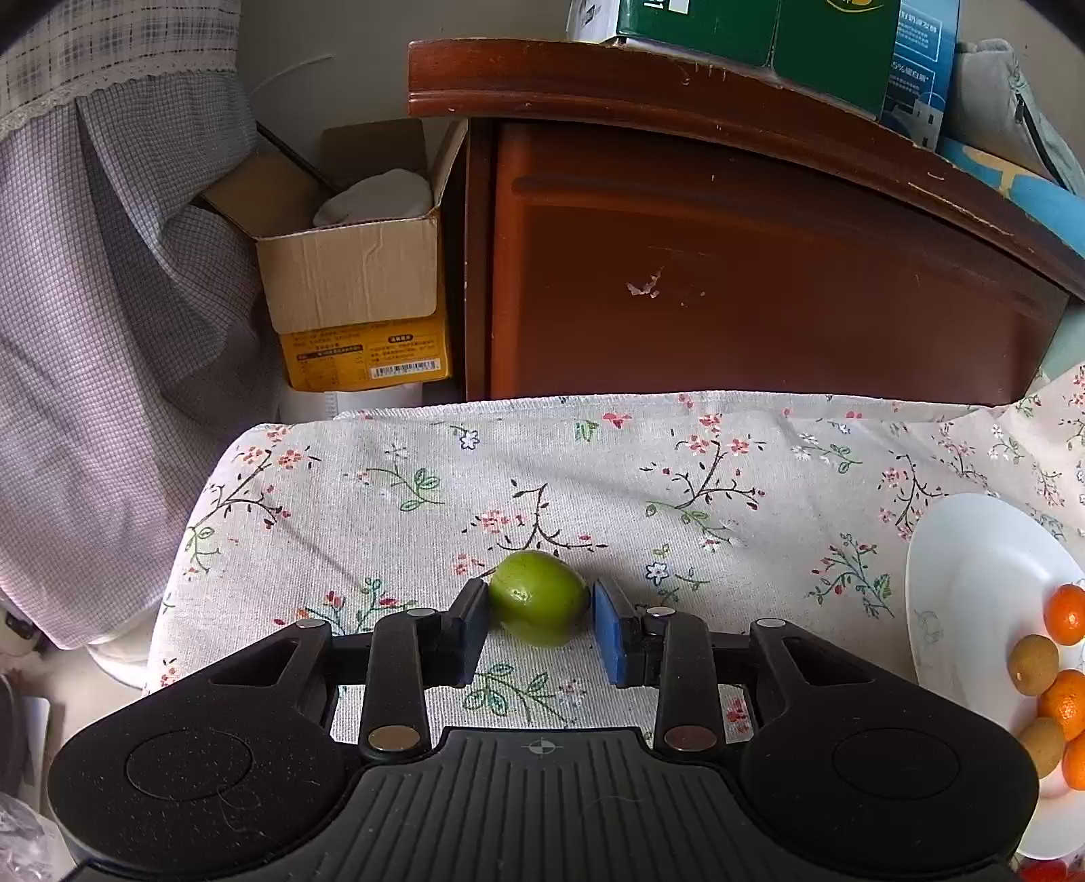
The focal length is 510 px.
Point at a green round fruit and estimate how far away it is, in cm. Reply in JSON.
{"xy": [540, 598], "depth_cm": 13.9}
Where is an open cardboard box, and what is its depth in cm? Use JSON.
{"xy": [353, 272], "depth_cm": 29.5}
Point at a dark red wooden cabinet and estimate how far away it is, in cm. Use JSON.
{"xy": [746, 272], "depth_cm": 19.9}
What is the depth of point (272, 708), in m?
0.061
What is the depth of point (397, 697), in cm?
7.1
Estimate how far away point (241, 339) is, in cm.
30.8
